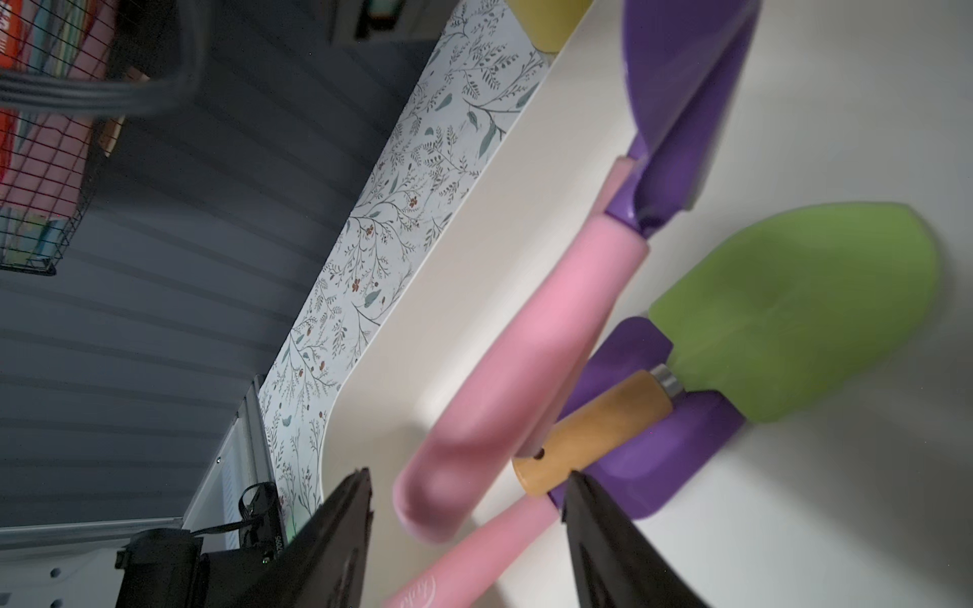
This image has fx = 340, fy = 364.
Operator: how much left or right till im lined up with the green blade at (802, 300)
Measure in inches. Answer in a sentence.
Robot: Measured left/right from the fingertips, the green blade at (802, 300) sits 5.4 in to the right.
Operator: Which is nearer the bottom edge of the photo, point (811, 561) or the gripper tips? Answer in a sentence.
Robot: Point (811, 561) is closer to the bottom edge than the gripper tips.
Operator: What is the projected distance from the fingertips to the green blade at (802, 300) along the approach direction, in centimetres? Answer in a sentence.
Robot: The forward offset of the green blade at (802, 300) from the gripper's fingertips along the approach axis is 6.6 cm.
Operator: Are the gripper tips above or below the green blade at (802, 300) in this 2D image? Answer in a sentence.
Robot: In the 2D image, the gripper tips are below the green blade at (802, 300).
